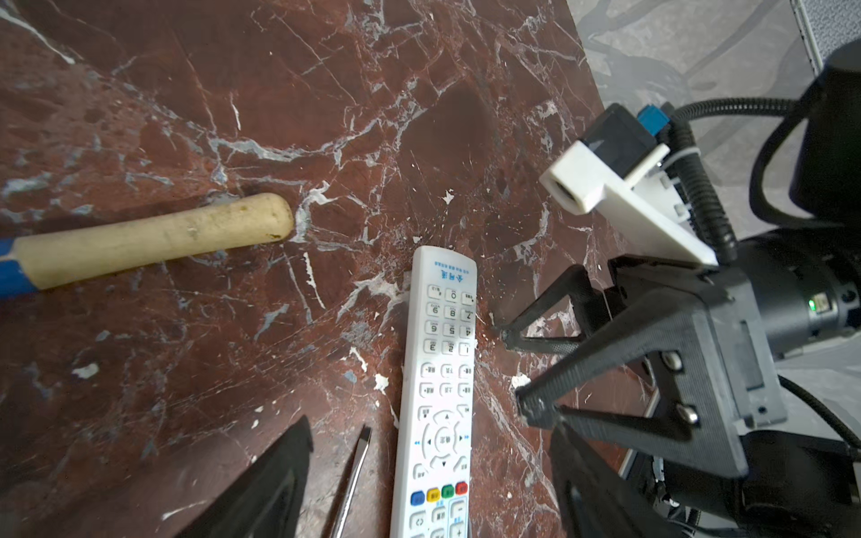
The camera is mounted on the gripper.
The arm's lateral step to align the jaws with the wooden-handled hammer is 109 millimetres to the left.
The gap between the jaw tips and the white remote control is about 94 millimetres.
